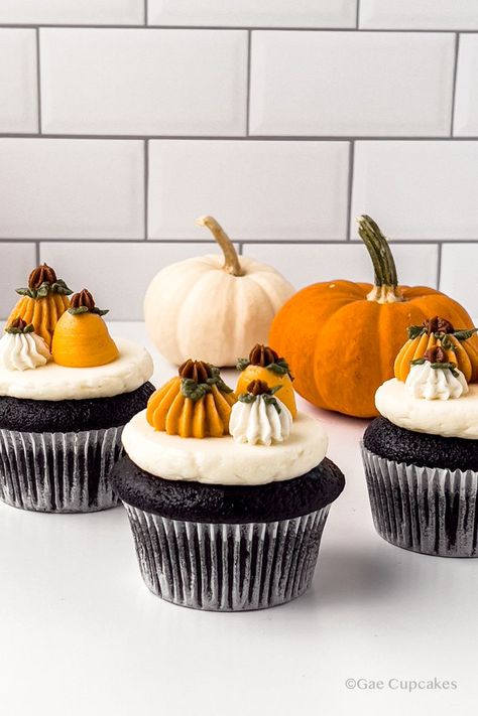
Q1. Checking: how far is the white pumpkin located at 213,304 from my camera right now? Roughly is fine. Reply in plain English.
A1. The distance between the lens and the white pumpkin located at 213,304 is 77 cm.

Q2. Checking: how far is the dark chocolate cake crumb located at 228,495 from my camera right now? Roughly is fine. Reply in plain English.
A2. The distance between the lens and the dark chocolate cake crumb located at 228,495 is 52 cm.

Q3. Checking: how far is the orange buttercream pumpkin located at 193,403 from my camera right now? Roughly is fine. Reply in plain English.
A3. The distance between the lens and the orange buttercream pumpkin located at 193,403 is 53 cm.

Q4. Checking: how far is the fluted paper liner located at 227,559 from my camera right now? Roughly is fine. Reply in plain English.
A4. The distance between the lens and the fluted paper liner located at 227,559 is 52 cm.

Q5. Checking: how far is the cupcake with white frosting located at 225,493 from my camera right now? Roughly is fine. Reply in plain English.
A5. The distance between the lens and the cupcake with white frosting located at 225,493 is 52 cm.

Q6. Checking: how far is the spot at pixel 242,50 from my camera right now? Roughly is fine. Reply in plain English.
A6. The distance between the lens and the spot at pixel 242,50 is 84 cm.

